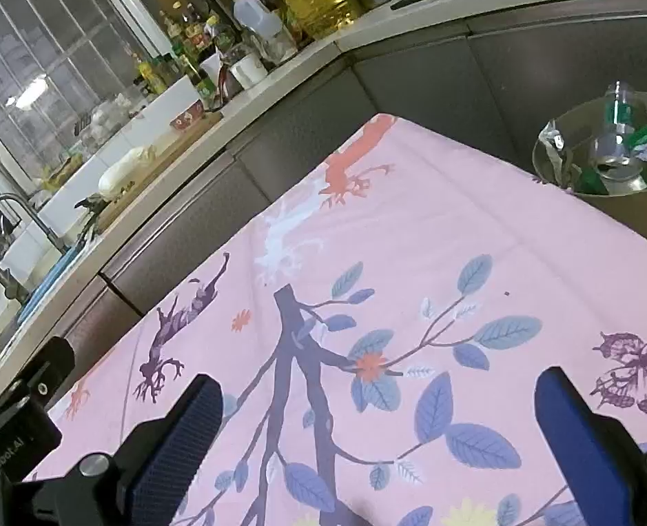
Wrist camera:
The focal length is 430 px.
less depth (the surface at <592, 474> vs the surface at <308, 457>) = surface at <592, 474>
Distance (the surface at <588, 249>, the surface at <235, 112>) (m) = 0.816
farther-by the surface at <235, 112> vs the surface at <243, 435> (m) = 0.547
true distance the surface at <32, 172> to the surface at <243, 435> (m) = 1.365
